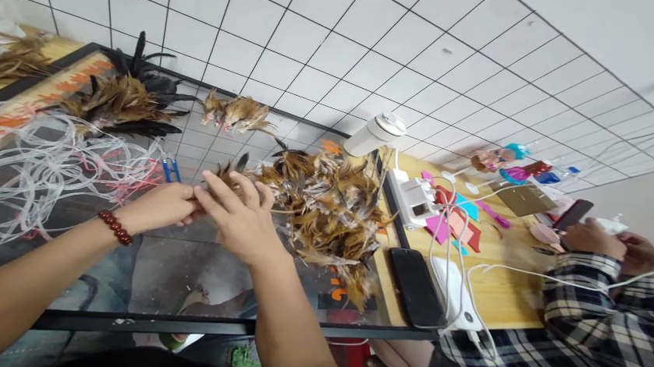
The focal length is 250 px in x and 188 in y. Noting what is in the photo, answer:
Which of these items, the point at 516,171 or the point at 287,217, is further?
the point at 516,171

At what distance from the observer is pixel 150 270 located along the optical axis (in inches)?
35.49

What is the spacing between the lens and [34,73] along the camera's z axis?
294 millimetres

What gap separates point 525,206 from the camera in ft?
3.603

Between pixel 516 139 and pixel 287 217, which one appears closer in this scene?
pixel 287 217

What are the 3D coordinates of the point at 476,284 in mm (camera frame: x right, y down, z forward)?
(340, 309, 707)

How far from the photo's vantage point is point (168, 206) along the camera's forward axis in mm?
257

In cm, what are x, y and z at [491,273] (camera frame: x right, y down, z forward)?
(39.2, 28.4, 73.8)

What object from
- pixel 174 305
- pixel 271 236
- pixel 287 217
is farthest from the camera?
pixel 174 305

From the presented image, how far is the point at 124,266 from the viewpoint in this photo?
0.455 metres

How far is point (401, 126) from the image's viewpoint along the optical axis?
2.074ft

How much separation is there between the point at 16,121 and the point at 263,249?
429 millimetres

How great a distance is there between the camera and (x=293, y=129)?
0.717 m

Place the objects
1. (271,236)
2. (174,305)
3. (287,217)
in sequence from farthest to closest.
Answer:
(174,305) > (287,217) > (271,236)

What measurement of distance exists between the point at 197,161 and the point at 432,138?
2.719ft

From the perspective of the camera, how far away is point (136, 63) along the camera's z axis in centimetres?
31.8

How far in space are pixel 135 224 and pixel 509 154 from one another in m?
0.972

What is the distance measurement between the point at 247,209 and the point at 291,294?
5.70 inches

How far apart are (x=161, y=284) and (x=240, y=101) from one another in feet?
3.116

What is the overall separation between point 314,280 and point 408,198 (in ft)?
1.213

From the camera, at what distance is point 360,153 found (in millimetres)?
689

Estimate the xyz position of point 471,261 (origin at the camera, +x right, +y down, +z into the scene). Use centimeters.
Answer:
(35.0, 25.3, 73.8)
